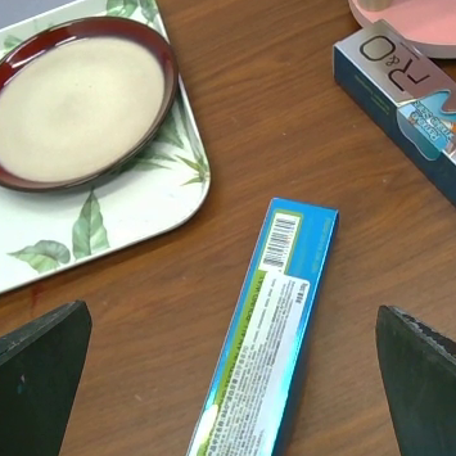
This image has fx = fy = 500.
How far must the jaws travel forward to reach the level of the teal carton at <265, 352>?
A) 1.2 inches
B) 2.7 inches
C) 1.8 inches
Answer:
B) 2.7 inches
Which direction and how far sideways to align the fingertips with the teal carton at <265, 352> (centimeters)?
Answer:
1.3 centimeters right
